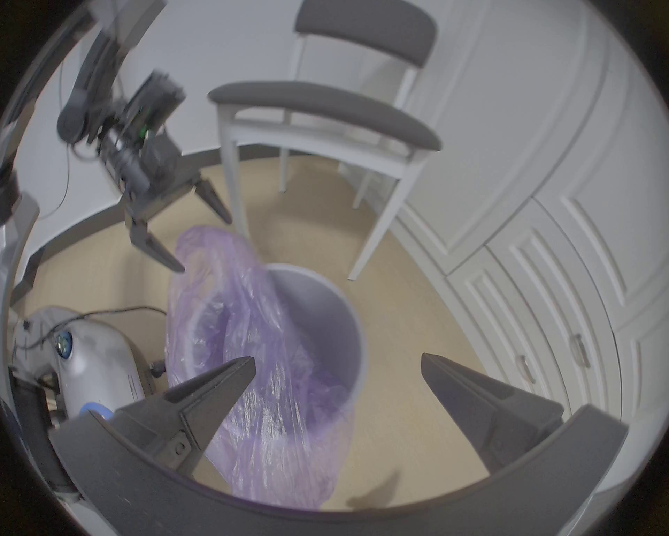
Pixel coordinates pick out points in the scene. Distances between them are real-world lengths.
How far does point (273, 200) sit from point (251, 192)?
0.380ft

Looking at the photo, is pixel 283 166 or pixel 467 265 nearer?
pixel 467 265

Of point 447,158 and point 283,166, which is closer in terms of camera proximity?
point 447,158

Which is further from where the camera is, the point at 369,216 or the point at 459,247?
the point at 369,216

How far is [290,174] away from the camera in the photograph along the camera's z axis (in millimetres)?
839

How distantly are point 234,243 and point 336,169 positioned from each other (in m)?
0.954

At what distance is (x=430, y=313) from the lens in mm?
562

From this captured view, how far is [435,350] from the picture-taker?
1.606ft

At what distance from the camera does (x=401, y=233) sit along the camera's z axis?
0.698 metres

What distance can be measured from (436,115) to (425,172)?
18.8 centimetres

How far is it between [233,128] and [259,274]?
0.254 metres

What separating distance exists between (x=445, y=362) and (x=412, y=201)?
25.18 inches

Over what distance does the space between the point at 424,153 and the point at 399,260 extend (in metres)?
0.462

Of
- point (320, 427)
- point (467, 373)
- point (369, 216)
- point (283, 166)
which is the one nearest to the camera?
point (467, 373)

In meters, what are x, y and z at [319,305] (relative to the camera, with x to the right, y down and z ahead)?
(-0.024, 0.061, 0.295)

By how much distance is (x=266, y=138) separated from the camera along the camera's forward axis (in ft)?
0.807

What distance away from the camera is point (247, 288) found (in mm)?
194

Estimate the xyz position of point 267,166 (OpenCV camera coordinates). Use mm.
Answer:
(-356, -544, 848)

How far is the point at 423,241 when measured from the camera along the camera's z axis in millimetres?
610

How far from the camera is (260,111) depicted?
26.71 inches

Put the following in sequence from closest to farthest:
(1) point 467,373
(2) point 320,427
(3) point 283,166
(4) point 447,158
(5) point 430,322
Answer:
1. (1) point 467,373
2. (2) point 320,427
3. (4) point 447,158
4. (5) point 430,322
5. (3) point 283,166

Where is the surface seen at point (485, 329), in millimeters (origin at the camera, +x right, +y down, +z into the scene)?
(485, 192, 456)

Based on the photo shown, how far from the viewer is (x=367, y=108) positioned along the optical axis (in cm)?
19.7
